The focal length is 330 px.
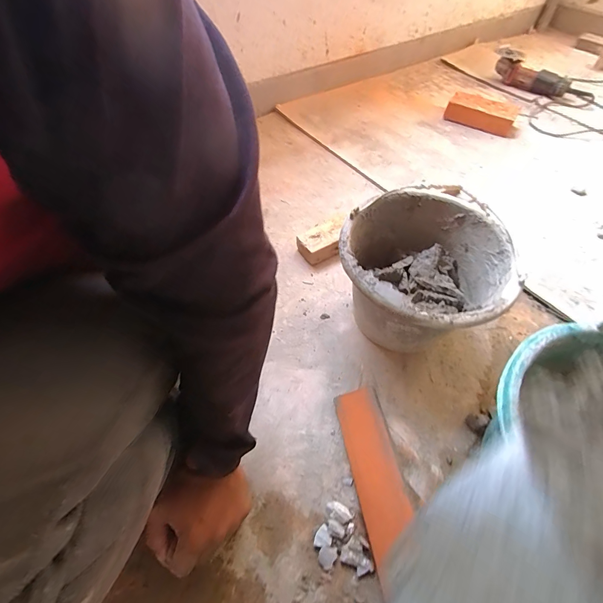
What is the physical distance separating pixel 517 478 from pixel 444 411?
0.38 m

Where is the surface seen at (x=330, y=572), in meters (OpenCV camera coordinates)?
(0.033, 0.308, 0.375)

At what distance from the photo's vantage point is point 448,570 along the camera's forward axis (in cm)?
14.4

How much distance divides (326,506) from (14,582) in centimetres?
36.5

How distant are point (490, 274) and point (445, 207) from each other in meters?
0.13

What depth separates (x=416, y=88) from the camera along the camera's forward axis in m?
1.16

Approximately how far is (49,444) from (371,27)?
130.6 centimetres

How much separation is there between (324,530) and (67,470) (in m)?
0.35

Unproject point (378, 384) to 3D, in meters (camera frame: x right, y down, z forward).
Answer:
(0.119, 0.130, 0.512)

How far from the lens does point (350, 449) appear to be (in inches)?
17.75

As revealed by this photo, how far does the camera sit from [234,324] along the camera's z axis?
0.24m

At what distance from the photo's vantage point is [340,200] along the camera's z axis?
0.78 meters

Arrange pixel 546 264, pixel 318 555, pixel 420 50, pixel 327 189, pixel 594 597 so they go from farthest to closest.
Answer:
pixel 420 50, pixel 327 189, pixel 546 264, pixel 318 555, pixel 594 597

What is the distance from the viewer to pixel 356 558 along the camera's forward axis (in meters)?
0.38

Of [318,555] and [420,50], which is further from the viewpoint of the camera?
[420,50]

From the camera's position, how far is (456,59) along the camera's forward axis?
1258mm

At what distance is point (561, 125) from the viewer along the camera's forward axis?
3.387ft

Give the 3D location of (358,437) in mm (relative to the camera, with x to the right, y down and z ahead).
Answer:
(78, 185, 448)

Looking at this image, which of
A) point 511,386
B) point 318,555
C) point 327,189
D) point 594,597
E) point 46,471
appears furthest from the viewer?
point 327,189

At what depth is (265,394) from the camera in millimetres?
500

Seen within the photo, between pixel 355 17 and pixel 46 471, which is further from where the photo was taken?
pixel 355 17

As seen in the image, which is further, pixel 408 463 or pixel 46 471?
pixel 408 463

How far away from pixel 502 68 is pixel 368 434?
53.54 inches
